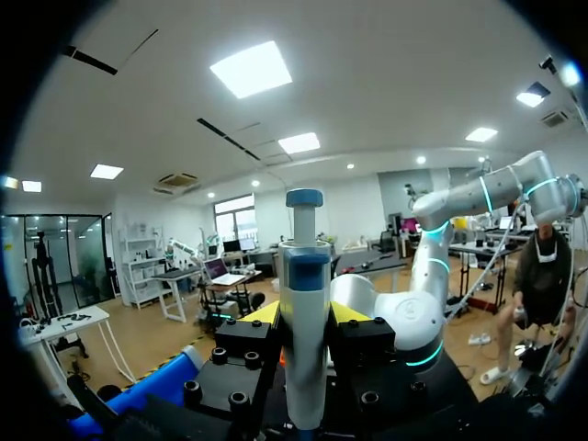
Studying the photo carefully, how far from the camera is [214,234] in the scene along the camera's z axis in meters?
3.381

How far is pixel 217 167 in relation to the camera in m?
3.411

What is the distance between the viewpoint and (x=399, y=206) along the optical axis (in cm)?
501.9

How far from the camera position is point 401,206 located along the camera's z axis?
5.004 metres

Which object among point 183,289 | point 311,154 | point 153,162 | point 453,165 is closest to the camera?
point 153,162

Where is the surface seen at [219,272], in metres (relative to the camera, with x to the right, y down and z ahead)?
(-0.988, 0.496, 2.091)

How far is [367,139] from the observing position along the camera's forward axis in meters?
3.089

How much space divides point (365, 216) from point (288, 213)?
216.5cm

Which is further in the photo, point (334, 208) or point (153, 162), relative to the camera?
point (334, 208)

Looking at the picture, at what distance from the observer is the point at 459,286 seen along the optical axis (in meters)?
2.280

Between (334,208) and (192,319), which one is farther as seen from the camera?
(334,208)

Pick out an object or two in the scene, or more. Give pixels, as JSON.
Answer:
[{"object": "pipette", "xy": [305, 277]}]

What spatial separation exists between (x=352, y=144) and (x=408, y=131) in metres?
1.094

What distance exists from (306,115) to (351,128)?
33.30 inches

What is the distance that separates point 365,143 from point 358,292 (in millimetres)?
3626

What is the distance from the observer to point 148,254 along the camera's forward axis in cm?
348.2

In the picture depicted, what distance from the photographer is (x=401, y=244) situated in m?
4.580

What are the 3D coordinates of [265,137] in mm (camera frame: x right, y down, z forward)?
(-570, -1393, 2666)
